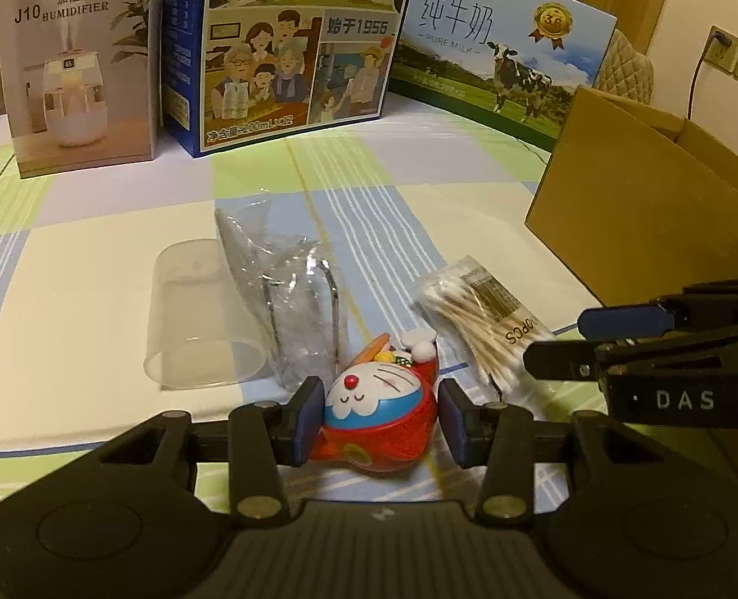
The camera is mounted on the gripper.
Camera distance of the surface at 634,2 in inches?
about 23 inches
Judging by depth only, is the humidifier box near 85,63 nearer to the viewer than the surface at 274,130? Answer yes or no.
yes
How much further from the camera does the surface at 403,118 appear to be than the checked cloth near 112,266 in inches?
about 9 inches
Taking depth into account, what's the distance between the checked cloth near 112,266 and the humidifier box near 85,63 in inches?
about 7 inches
I'm trying to figure out if the surface at 522,456 or the surface at 503,200 is closer to the camera. Which?
the surface at 522,456
